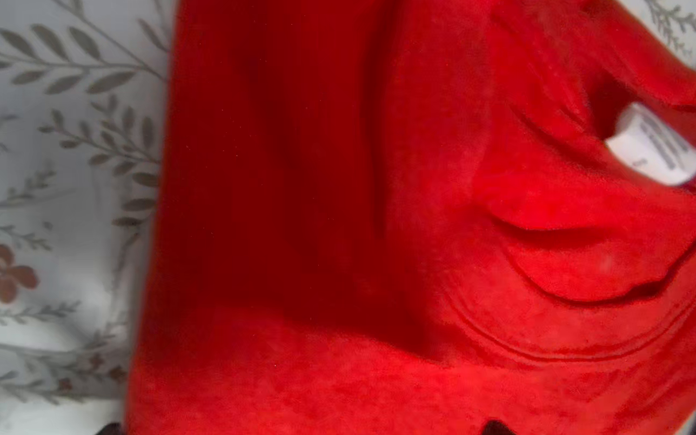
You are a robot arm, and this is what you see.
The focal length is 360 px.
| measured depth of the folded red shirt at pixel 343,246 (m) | 0.099 |
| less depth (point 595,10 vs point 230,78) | point 230,78 |
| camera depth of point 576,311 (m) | 0.141 |
